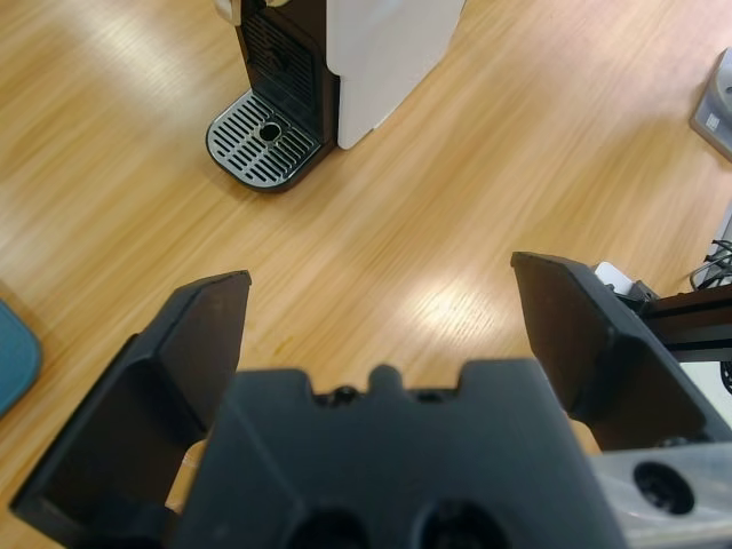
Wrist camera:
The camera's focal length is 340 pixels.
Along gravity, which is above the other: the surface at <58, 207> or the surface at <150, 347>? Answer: surface at <150, 347>
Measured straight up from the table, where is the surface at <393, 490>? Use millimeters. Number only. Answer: 257
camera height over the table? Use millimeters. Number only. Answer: 302
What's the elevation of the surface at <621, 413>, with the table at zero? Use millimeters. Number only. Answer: 232
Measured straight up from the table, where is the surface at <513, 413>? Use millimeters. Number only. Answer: 254
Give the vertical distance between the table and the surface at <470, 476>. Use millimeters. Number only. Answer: 258
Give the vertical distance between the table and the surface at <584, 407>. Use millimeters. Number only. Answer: 224
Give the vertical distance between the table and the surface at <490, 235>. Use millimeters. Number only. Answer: 0
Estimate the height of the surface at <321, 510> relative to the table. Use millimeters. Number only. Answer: 256
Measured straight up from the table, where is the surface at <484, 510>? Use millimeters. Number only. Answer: 260
